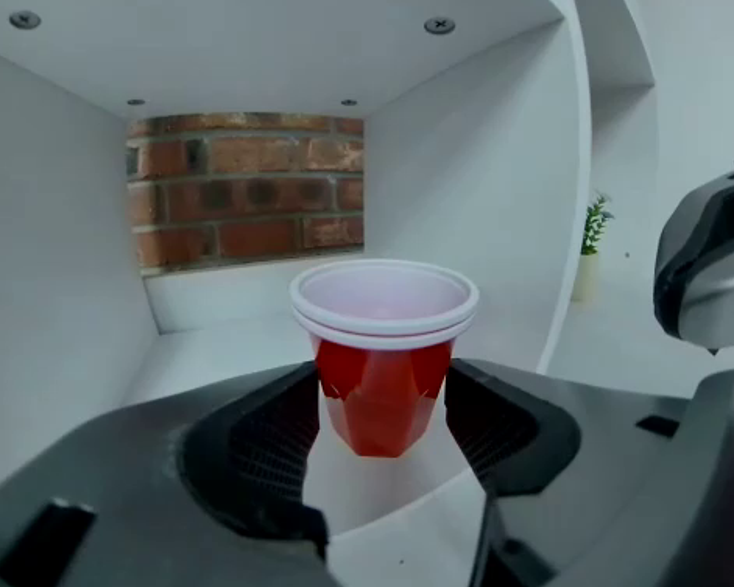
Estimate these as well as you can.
The z-distance from the camera to the cup at pixel (384, 380) is 3 inches.
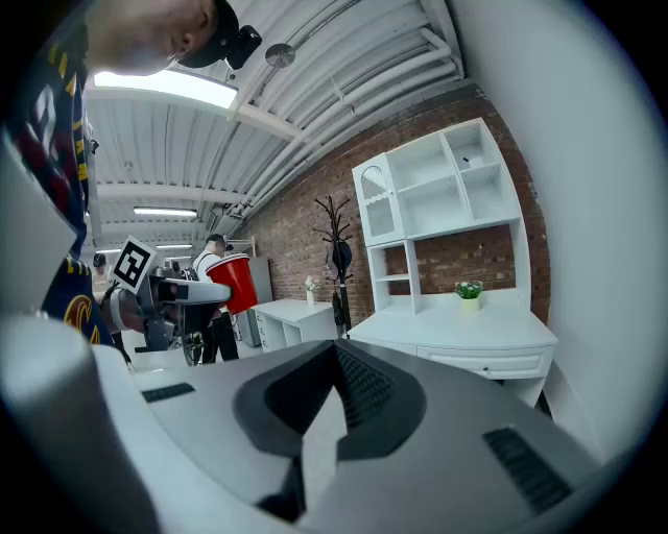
The z-distance from the camera to the cup at pixel (232, 283) is 8 inches.
